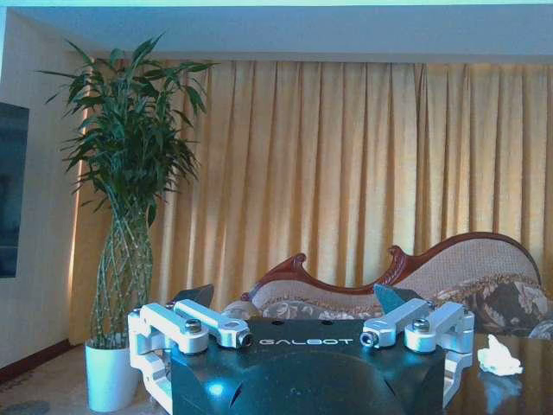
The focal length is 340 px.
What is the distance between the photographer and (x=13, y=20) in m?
2.069

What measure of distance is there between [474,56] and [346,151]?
1.127 meters

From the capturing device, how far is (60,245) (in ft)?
8.310

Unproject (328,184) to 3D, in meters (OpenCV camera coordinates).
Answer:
(0.382, -0.206, 2.587)

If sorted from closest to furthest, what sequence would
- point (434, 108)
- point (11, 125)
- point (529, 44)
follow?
point (11, 125) < point (529, 44) < point (434, 108)

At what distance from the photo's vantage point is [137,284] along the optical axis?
2082 mm

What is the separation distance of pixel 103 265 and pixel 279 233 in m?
1.218

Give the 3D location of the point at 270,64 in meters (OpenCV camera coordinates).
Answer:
(-0.060, -1.168, 2.690)

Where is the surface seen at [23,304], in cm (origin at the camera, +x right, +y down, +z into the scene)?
(-169.5, 62.0, 224.2)

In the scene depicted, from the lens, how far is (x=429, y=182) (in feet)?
8.387

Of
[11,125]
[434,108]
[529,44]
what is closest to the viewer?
[11,125]

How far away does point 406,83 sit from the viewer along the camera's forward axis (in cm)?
258.5

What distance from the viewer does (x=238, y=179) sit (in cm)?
264.8

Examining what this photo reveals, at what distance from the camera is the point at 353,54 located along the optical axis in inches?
97.03

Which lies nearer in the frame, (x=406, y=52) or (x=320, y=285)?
(x=320, y=285)

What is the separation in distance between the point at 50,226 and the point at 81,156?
860mm

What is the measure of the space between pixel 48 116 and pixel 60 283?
4.022 feet

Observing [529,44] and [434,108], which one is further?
[434,108]

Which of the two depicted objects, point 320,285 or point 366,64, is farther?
point 366,64

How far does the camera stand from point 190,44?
2.405 m

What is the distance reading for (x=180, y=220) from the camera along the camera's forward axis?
2.665 m

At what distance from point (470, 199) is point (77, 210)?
3049 mm

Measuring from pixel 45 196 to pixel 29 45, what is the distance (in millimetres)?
991
